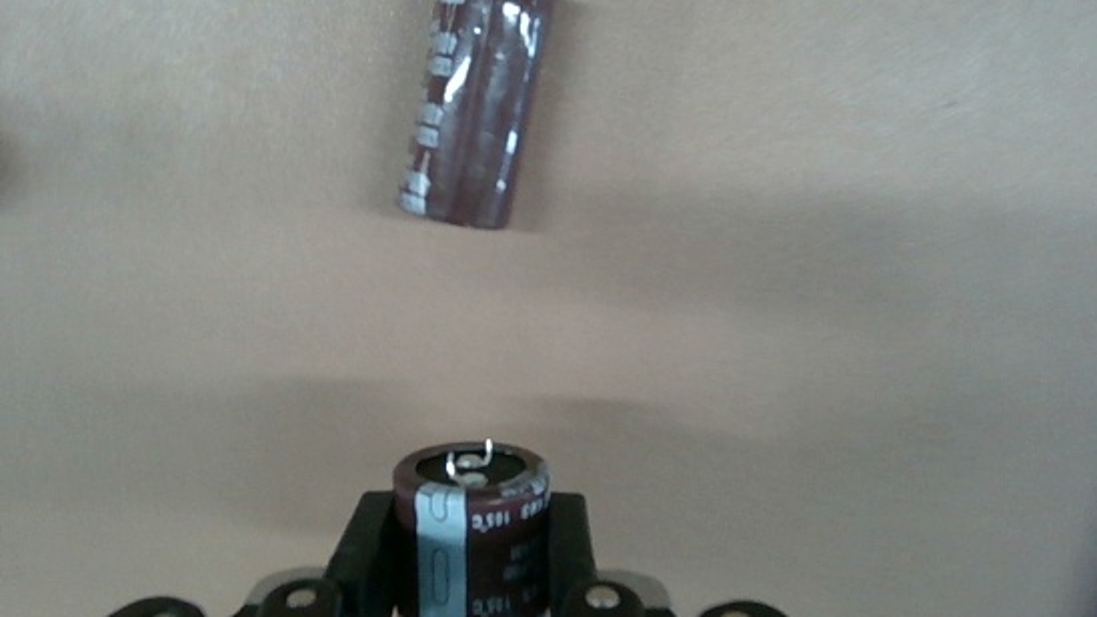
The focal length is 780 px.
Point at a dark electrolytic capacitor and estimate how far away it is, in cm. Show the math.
Pixel: (493, 13)
Opposite edges: (425, 80), (531, 102)
Apparent size = sqrt((531 - 425)^2 + (102 - 80)^2) = 108 px
True size: about 2.5 cm
Depth = focal length * true size / apparent size = 780 * 2.5 / 108 = 18.1 cm
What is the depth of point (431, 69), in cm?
18.0
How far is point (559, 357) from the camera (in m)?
0.219
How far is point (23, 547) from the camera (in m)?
0.227
